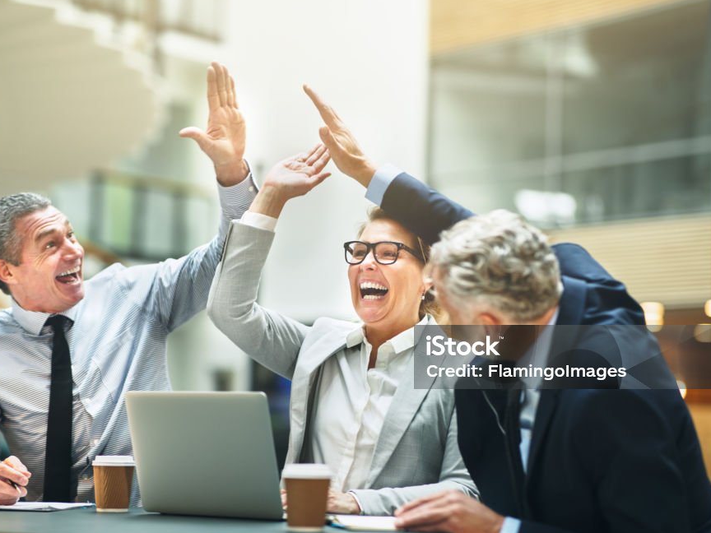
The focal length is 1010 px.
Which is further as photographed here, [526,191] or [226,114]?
[526,191]

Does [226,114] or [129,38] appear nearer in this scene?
[226,114]

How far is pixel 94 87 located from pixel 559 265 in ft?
24.7

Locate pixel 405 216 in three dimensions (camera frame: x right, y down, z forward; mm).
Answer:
(129, -129, 2619)

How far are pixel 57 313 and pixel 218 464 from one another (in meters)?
0.98

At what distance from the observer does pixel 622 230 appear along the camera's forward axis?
31.1 ft

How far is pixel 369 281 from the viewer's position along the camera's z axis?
2.60 meters

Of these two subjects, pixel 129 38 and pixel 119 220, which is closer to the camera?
pixel 129 38

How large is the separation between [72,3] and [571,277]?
6982 mm

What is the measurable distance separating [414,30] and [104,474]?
9301mm

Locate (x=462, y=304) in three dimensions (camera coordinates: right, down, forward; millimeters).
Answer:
(216, 78, 2047)

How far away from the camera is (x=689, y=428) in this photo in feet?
6.61

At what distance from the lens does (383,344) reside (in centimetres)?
262

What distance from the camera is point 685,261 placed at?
9033 mm

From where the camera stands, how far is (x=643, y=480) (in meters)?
1.89

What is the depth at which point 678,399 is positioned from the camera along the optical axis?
2.02 metres

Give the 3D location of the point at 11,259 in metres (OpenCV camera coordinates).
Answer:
(-0.99, -0.02, 2.87)

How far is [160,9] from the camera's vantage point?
30.0 feet

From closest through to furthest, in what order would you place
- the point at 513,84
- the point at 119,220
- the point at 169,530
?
1. the point at 169,530
2. the point at 513,84
3. the point at 119,220

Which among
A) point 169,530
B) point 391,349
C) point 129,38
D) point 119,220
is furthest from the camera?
point 119,220

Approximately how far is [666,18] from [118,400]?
793 centimetres

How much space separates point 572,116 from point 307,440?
27.1 feet

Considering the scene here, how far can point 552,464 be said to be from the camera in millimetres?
1996
